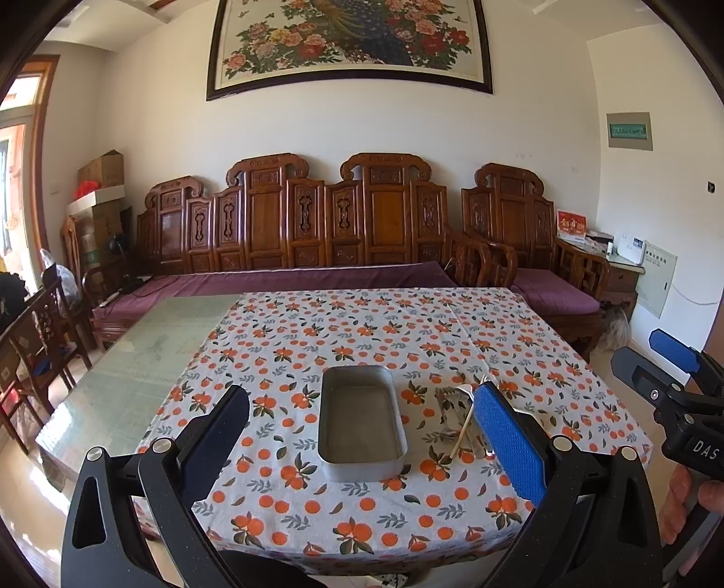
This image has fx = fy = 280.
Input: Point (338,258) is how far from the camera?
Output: 1.55 m.
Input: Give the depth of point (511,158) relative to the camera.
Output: 1.42 m.
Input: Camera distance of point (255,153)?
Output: 1.41 m.
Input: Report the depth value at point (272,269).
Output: 1.52 m.
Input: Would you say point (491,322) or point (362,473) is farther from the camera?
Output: Point (491,322).
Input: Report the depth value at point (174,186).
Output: 1.41 m.
